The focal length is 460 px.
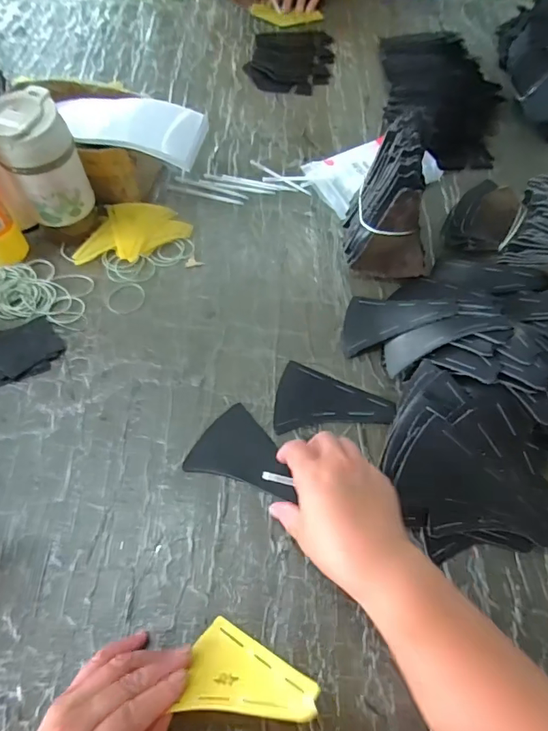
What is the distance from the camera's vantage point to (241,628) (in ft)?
1.21

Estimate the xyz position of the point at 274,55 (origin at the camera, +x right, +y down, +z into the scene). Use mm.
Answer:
(2, -550, 820)

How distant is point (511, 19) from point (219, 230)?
0.71 metres

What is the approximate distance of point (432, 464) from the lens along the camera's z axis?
0.39 meters

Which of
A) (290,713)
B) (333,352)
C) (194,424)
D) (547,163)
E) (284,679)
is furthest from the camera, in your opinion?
(547,163)

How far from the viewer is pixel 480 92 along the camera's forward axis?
0.73 meters

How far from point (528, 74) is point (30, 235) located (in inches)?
29.31

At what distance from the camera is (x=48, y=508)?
16.47 inches

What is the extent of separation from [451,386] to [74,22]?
949 millimetres

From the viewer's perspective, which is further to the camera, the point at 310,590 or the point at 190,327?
the point at 190,327

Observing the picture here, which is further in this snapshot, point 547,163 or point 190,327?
point 547,163

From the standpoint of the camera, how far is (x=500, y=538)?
39.2 centimetres

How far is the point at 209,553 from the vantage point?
15.76 inches

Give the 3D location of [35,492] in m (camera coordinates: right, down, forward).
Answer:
(-0.220, 0.117, 0.426)

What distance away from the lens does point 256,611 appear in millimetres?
376

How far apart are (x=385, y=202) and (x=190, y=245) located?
250 millimetres

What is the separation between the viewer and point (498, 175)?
2.162ft

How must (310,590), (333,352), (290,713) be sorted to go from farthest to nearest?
(333,352)
(310,590)
(290,713)

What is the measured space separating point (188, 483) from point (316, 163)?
48.6 cm

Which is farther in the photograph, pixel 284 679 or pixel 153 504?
pixel 153 504

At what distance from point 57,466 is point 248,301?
0.27 m

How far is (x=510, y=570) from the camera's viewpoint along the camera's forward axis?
39.2 centimetres

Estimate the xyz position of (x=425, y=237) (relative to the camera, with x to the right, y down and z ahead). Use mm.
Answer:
(200, -169, 608)
